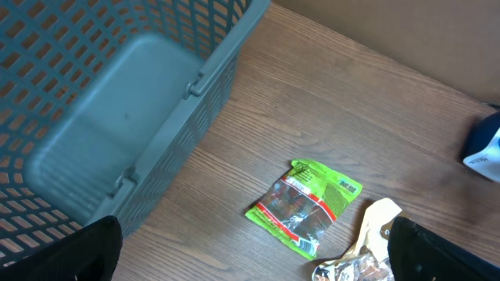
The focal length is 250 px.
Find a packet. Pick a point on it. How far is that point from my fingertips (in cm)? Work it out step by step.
Where the fingertips would meet: pixel (249, 231), depth ≈ 9.5 cm
Packet: pixel (309, 196), depth ≈ 44.3 cm
Ahead = object depth − fingertip depth = 44.3 − 9.5 = 34.8 cm
Right of the fingertips ≈ 10.2 cm
Down from the fingertips ≈ 6.2 cm
Straight-line distance = √(ahead² + right² + down²) = √(34.8² + 10.2² + 6.2²) = 36.8 cm
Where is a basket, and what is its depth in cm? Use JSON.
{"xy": [117, 74], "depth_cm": 50.5}
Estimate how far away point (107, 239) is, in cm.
8.6
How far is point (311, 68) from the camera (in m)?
0.548
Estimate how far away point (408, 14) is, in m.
0.468
